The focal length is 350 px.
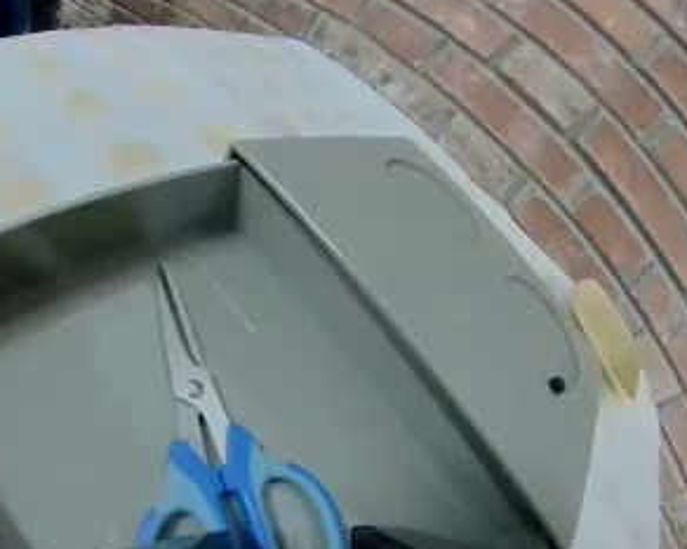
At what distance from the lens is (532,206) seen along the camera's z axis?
1.495ft

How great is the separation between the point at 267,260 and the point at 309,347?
0.168 feet

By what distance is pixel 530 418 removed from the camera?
0.155 m

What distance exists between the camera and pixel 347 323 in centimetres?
16.1

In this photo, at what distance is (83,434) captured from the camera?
90 millimetres

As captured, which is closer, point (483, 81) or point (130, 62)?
point (130, 62)

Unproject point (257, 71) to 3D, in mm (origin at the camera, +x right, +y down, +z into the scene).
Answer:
(-87, -227, 379)

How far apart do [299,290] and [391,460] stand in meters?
0.090

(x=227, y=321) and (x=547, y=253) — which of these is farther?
(x=547, y=253)

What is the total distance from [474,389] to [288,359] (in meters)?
0.082

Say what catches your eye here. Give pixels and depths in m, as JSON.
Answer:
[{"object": "flat grey lid", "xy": [424, 321], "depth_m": 0.157}, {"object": "steel-bladed scissors", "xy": [205, 406], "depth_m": 0.118}, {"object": "open grey rectangular box", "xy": [36, 406], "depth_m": 0.087}]

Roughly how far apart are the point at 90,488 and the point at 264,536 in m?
0.061

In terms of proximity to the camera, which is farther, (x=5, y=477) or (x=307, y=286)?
(x=307, y=286)

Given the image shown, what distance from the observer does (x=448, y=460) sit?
0.470 feet

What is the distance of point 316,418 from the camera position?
13.9 cm

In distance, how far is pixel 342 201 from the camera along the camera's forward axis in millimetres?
184

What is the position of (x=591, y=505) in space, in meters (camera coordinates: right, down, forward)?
(0.213, 0.173, 0.228)

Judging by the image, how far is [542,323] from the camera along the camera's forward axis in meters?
0.223
